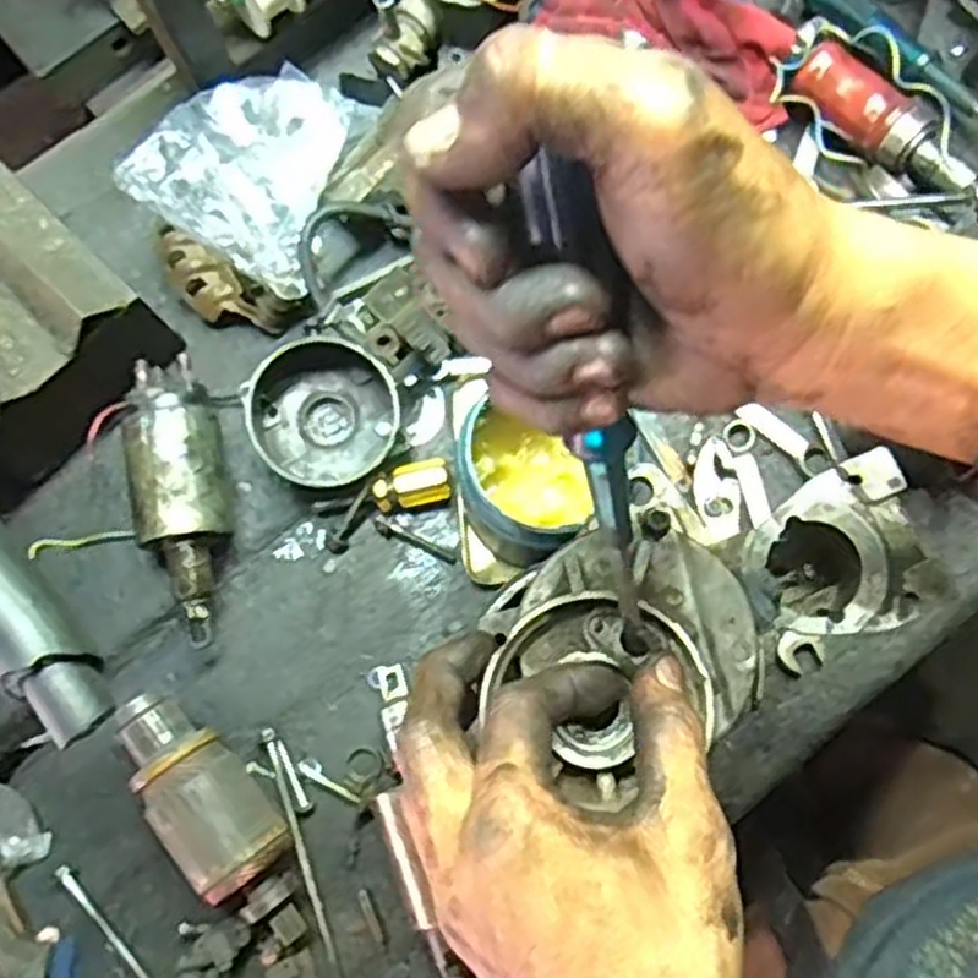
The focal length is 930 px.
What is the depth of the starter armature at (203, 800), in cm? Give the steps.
Edges: (134, 697), (260, 879)
Real size: about 11.7 cm
Size in pixels = sqrt((260 - 134)^2 + (879 - 697)^2) = 221 px
Distance = focal length * real size / size in pixels = 930 * 11.7 / 221 = 49.2 cm
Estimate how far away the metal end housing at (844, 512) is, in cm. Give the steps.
Edges: (876, 446), (876, 632)
Real size: about 7.6 cm
Size in pixels = 632 - 446 = 186 px
Distance = focal length * real size / size in pixels = 930 * 7.6 / 186 = 38.0 cm
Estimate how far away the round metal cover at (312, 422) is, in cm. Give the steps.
Edges: (243, 412), (402, 412)
Real size: about 9.0 cm
Size in pixels = 402 - 243 = 159 px
Distance = focal length * real size / size in pixels = 930 * 9.0 / 159 = 52.6 cm
